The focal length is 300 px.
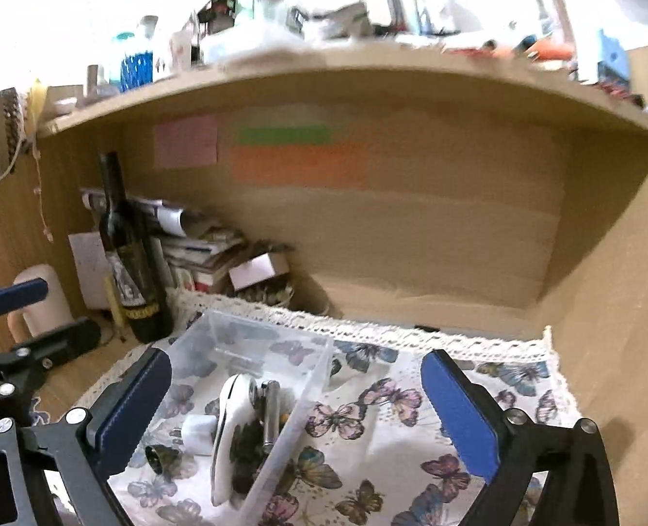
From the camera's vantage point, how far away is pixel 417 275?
454mm

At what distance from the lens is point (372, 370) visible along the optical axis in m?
0.37

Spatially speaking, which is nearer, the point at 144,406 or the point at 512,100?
the point at 144,406

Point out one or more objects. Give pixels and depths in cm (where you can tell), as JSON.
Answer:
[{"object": "clear plastic bin", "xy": [303, 414]}, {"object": "cluttered shelf", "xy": [351, 70], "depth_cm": 18.3}, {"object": "white plug adapter", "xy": [196, 434], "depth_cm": 22.7}, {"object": "beige cylinder", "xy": [55, 312], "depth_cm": 30.8}, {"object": "butterfly-print cloth", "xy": [400, 434], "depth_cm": 27.7}, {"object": "metal cylinder", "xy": [271, 414], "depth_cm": 27.5}]

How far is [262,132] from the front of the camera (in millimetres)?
420

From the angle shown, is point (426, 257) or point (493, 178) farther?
point (426, 257)

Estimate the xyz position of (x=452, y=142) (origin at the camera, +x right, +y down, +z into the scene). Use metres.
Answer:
(0.180, -0.165, 0.362)

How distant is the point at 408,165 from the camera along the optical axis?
39.3 centimetres

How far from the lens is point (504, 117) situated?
32.4 centimetres

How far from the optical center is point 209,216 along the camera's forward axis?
49.4 cm

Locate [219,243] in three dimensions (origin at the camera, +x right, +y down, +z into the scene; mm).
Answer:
(-154, -29, 424)

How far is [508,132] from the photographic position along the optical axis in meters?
0.33

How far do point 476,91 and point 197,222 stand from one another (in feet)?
1.46

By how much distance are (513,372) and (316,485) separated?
29.9cm

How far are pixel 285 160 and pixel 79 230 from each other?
38.3 centimetres

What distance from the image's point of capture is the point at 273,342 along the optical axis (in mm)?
338

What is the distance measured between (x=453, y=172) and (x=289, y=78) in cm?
26.9

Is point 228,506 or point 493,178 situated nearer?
point 228,506
